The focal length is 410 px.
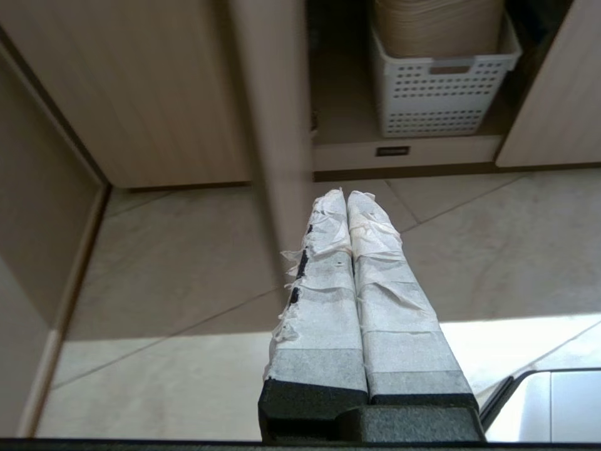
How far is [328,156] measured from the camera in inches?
34.49

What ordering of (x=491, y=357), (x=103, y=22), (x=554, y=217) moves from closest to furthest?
(x=103, y=22), (x=491, y=357), (x=554, y=217)

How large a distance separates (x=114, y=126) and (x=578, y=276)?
3.068ft

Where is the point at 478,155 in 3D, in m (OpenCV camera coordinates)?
(0.392, -0.154, 0.881)

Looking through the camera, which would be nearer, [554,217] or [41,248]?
[41,248]

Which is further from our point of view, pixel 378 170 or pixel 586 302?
pixel 378 170

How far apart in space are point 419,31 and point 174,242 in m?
0.64

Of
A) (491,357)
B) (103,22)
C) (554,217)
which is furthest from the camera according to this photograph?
(554,217)

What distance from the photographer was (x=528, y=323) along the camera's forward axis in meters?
0.73

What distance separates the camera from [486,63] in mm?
746

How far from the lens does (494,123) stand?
0.88m

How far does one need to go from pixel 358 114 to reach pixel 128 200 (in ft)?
1.86

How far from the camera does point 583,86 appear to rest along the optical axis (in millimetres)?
712

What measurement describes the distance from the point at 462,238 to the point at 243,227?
468 millimetres

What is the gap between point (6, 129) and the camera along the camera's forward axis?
2.168ft

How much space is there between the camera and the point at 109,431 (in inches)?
26.57

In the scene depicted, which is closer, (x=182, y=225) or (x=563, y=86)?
(x=563, y=86)

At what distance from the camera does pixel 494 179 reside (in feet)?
3.04

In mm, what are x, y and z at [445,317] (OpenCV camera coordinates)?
(272, 172, 752)

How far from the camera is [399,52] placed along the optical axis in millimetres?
762

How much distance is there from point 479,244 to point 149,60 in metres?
0.70

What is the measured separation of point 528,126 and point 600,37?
0.620 feet

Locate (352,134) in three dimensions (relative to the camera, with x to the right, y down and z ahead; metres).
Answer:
(0.118, -0.205, 0.915)
